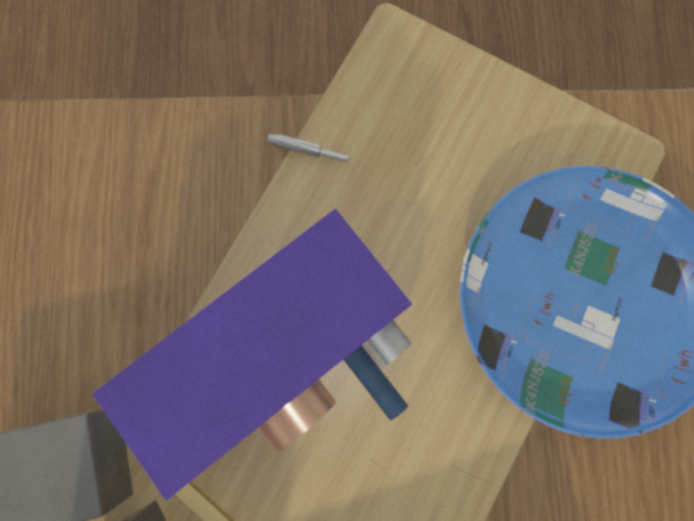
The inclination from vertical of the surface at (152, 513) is 0°.
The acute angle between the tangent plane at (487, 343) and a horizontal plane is 30°.
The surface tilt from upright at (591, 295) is 90°.
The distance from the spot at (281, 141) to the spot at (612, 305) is 21.6 centimeters.
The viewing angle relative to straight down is 9°.
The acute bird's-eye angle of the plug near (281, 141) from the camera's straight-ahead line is 73°.
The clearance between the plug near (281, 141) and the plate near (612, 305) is 8.6 centimeters.
